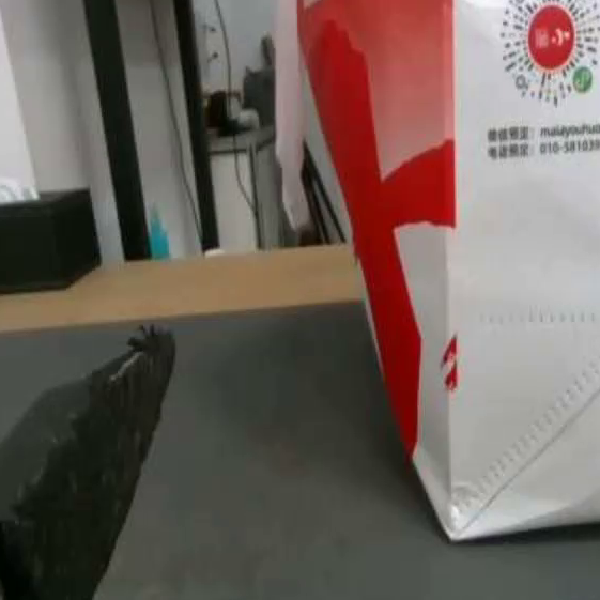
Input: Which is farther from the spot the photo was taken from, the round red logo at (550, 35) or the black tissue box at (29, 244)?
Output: the black tissue box
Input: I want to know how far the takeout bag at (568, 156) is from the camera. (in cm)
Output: 24.7 cm
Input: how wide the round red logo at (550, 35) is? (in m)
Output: 0.021 m
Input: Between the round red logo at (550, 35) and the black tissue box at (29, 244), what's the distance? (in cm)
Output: 73.7 cm
